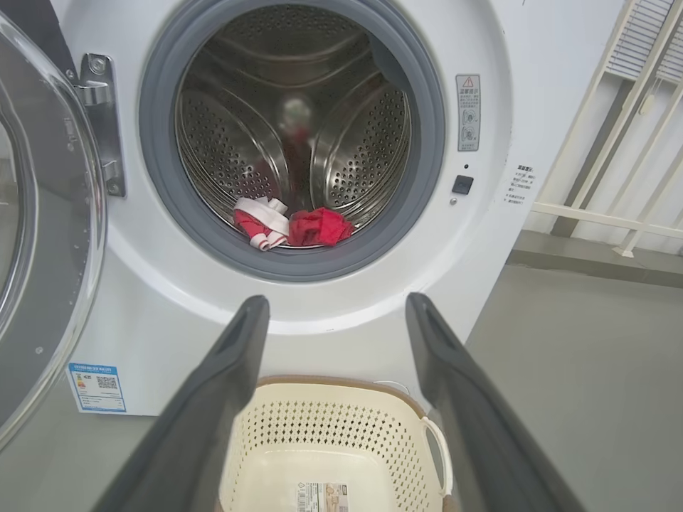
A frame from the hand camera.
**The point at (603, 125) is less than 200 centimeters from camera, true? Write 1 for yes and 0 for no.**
1

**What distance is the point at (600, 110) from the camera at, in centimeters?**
122.2 centimeters

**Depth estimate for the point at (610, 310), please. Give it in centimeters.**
115.3 centimeters

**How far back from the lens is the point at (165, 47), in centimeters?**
30.9 centimeters

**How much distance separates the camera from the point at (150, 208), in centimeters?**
38.9 centimeters

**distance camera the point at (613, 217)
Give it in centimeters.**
136.9 centimeters

